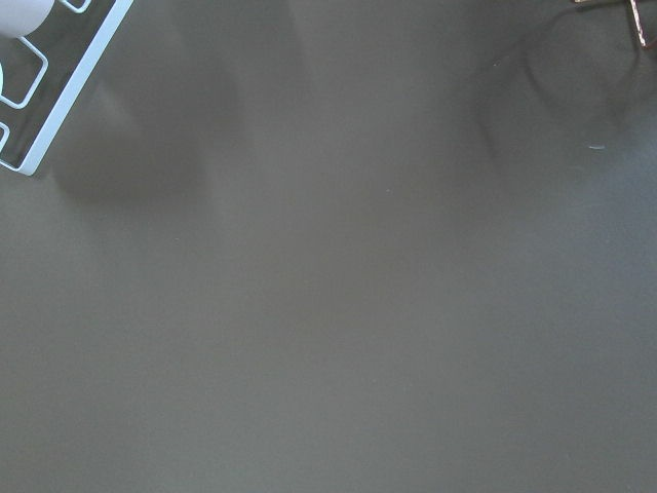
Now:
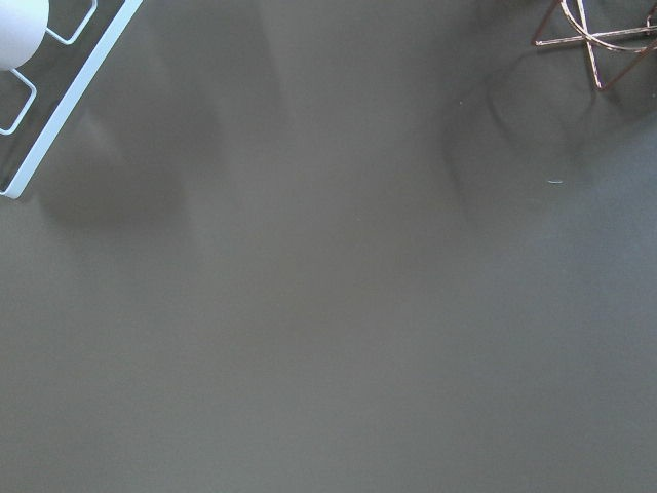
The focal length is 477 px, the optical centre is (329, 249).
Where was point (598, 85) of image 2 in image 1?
[643, 43]
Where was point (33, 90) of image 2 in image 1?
[44, 61]
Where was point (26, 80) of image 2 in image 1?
[36, 50]
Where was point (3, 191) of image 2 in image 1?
[17, 167]
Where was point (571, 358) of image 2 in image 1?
[615, 333]
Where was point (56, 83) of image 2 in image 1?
[68, 54]
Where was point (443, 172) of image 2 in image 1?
[478, 138]
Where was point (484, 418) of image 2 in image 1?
[523, 396]
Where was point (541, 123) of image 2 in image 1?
[581, 85]
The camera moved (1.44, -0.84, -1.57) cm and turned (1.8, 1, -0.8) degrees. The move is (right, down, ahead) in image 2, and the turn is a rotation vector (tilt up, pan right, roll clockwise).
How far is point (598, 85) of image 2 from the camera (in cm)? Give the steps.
In image 1: (643, 43)
Lens distortion: small
With the camera's turn undone = (643, 43) rotated by (-1.8, -1, 0.8) degrees = (630, 67)
Parallax in x = 630 - 598 = 32 px
Pixels from centre = 630 - 329 = 301 px
Depth = (focal length * move right - pixels from centre * move ahead) / parallax = (477 * 1.44 - 301 * (-1.57)) / 32 = (686.88 - (-472.57)) / 32 = 1159.45 / 32 = 36.2 cm
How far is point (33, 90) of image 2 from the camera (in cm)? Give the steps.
In image 1: (44, 61)
Lens distortion: small
With the camera's turn undone = (44, 61) rotated by (-1.8, -1, 0.8) degrees = (39, 72)
Parallax in y = 72 - 90 = -18 px
Pixels from centre = 72 - 249 = -177 px
Depth = (focal length * move down - pixels from centre * move ahead) / parallax = (477 * (-0.84) - (-177) * (-1.57)) / (-18) = (-400.68 - 277.89) / (-18) = -678.57 / (-18) = 37.7 cm
